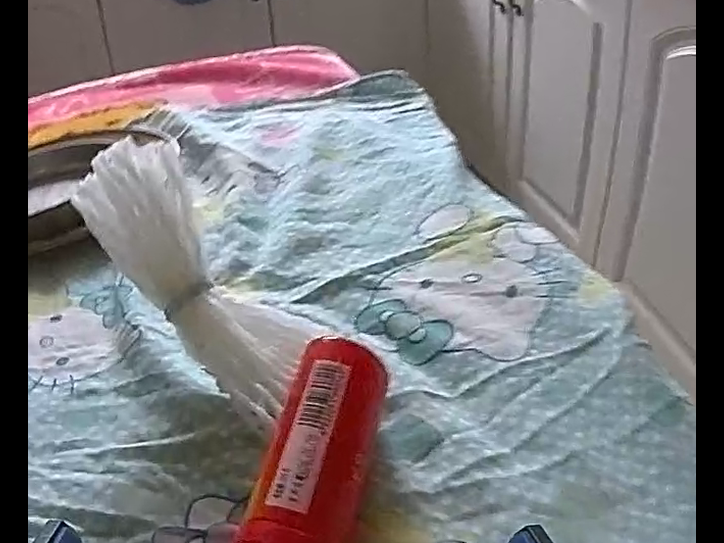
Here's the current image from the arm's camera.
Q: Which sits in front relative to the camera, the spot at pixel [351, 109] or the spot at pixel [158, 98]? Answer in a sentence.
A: In the depth comparison of the spot at pixel [351, 109] and the spot at pixel [158, 98], the closer one is the spot at pixel [351, 109].
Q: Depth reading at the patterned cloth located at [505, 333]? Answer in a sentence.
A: The camera is separated from the patterned cloth located at [505, 333] by 276 mm.
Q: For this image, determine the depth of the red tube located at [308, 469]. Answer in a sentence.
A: Judging by eye, the red tube located at [308, 469] is 179 mm from the camera.
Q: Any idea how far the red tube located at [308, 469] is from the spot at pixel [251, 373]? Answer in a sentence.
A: The Euclidean distance from the red tube located at [308, 469] to the spot at pixel [251, 373] measures 60 mm.
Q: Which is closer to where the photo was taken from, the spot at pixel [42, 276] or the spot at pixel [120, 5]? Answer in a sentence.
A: In this photo, of the spot at pixel [42, 276] and the spot at pixel [120, 5], the one closer to the camera is the spot at pixel [42, 276].
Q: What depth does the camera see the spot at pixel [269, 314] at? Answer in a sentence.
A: The camera is separated from the spot at pixel [269, 314] by 251 mm.
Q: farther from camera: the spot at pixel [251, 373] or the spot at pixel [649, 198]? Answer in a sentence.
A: Seen from the camera, of the spot at pixel [251, 373] and the spot at pixel [649, 198] the further one is the spot at pixel [649, 198].
